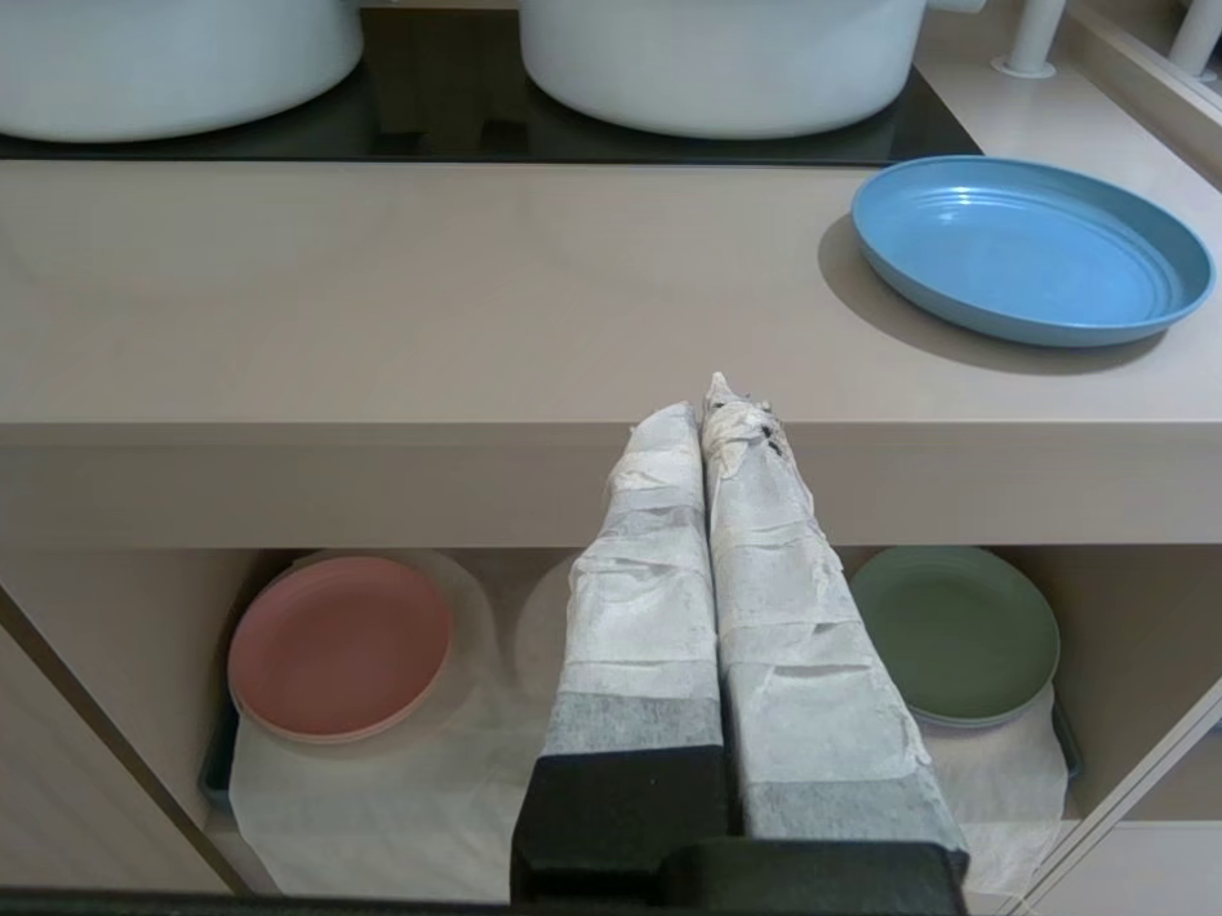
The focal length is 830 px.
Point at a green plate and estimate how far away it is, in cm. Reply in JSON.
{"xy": [958, 614], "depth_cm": 77.7}
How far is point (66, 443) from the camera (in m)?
0.379
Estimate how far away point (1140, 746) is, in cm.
66.3
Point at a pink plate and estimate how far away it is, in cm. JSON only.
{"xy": [345, 630], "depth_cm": 76.7}
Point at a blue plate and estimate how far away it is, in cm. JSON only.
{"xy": [1032, 253], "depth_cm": 48.8}
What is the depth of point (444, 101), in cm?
62.1
